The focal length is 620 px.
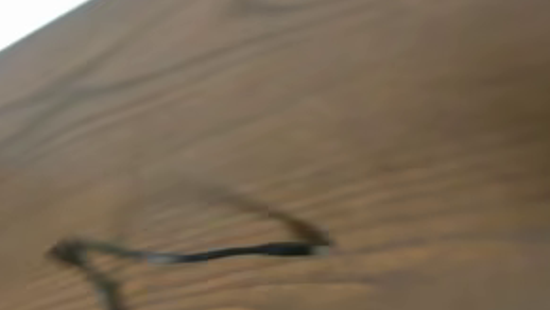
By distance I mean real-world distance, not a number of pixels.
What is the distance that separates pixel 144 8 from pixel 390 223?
32.1 cm

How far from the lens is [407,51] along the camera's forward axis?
400 mm

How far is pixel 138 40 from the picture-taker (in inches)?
21.71

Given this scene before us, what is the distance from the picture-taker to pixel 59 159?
1.819 ft

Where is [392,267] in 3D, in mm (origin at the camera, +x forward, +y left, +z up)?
(356, -69, -66)

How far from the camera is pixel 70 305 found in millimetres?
486

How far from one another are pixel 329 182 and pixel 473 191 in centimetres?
9.5

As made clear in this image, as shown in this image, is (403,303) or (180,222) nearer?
(403,303)

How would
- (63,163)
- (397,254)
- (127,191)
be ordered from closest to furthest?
(397,254) → (127,191) → (63,163)

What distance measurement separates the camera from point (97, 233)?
49.7 cm

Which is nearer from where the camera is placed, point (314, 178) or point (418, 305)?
point (418, 305)

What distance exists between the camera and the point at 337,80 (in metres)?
0.422

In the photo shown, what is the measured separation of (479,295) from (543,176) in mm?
74

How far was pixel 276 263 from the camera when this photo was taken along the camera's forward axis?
1.311 ft

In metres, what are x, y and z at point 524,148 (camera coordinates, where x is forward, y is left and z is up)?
(0.337, -0.142, 0.004)

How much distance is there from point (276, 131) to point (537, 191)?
0.184 m

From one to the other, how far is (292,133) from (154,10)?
207 mm

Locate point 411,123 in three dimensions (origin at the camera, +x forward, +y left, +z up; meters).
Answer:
(0.381, -0.086, 0.020)

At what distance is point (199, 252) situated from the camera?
43.6 cm

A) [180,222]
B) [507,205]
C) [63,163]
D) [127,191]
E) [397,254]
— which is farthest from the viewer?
[63,163]

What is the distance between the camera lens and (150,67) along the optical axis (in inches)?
20.94

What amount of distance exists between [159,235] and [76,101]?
17.9 cm

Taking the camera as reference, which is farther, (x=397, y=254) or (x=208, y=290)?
(x=208, y=290)
